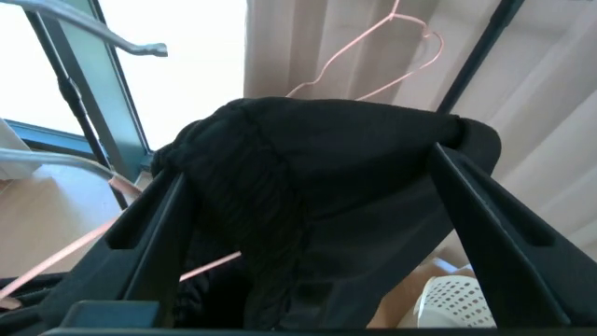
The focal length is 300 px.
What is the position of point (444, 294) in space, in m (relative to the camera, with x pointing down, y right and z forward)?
(0.433, 0.503, 1.007)

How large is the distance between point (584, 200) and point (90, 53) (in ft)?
5.24

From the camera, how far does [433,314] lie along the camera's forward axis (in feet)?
3.41

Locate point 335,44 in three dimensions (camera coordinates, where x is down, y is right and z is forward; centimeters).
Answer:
(-27.6, 8.8, 67.4)

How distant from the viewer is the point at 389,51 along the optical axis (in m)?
0.68

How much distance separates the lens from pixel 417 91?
703 mm

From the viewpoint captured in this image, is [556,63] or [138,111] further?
[138,111]

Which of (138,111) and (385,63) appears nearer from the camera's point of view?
(385,63)

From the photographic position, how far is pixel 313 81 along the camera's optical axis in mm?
732

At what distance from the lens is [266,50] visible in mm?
713

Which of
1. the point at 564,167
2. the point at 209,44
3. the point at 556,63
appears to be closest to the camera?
the point at 556,63

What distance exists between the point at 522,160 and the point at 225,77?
94.9 centimetres

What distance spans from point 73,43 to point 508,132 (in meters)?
1.22

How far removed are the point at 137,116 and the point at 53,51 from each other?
1.560 feet

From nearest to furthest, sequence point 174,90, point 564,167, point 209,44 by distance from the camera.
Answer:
point 564,167
point 209,44
point 174,90

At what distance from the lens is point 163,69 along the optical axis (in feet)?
3.56

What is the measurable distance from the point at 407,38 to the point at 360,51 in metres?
0.12

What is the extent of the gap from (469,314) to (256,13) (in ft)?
3.80

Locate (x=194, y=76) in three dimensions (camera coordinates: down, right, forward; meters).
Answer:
(-0.329, -0.369, 1.085)

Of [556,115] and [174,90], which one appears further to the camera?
[174,90]

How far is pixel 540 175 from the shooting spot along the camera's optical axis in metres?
0.83

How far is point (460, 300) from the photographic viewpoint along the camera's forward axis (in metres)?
1.03

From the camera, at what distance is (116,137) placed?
1196 mm
